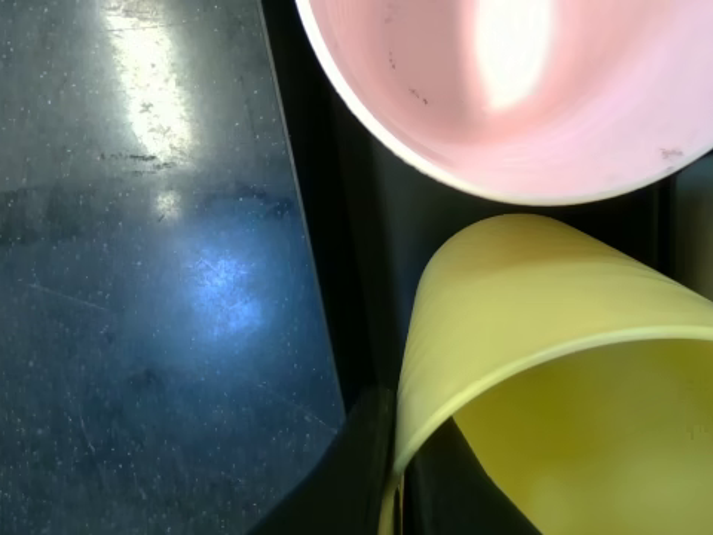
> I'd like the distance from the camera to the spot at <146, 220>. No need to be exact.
About 16 centimetres
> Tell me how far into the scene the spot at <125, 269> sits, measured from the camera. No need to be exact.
About 17 centimetres
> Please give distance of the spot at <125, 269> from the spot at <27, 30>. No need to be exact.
About 8 centimetres
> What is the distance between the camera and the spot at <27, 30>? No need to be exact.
About 15 centimetres
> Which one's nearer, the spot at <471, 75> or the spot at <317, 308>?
The spot at <471, 75>
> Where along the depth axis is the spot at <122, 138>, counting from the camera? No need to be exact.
About 16 centimetres
